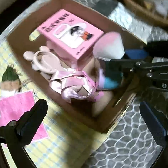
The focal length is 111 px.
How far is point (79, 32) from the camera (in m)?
0.268
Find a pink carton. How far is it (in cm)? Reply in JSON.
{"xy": [70, 34], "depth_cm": 26.5}
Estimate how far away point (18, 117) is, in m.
0.250
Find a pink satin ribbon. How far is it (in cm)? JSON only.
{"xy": [74, 84], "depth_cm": 28.9}
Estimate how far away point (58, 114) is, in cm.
29.3
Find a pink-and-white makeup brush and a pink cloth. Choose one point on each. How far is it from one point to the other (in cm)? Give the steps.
Pink-and-white makeup brush: pixel (110, 46), depth ≈ 16.2 cm
Pink cloth: pixel (19, 110), depth ≈ 26.2 cm
Offset in the image plane ≈ 29.7 cm
Depth offset = 26.2 - 16.2 = 10.0 cm
Total distance = sqrt(offset in the image plane^2 + depth offset^2) = sqrt(29.7^2 + 10.0^2) = 31.3 cm
